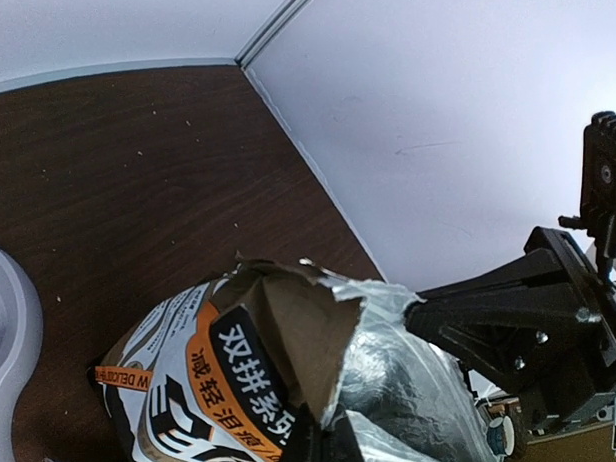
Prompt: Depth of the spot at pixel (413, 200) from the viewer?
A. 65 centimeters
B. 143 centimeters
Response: A

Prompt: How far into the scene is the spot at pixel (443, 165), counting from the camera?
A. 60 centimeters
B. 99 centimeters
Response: A

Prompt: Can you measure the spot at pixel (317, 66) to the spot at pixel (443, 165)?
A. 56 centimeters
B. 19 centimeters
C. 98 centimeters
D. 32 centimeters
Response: D

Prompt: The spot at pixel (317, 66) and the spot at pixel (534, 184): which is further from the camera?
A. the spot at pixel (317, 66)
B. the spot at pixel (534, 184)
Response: A

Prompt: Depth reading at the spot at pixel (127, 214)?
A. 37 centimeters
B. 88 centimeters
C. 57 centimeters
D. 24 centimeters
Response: A

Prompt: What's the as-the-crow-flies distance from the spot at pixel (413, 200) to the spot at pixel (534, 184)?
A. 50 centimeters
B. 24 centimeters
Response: B

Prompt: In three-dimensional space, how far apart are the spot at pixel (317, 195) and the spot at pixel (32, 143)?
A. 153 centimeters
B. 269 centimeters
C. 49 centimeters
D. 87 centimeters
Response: C

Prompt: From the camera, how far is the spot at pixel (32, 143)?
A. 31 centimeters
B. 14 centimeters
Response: A

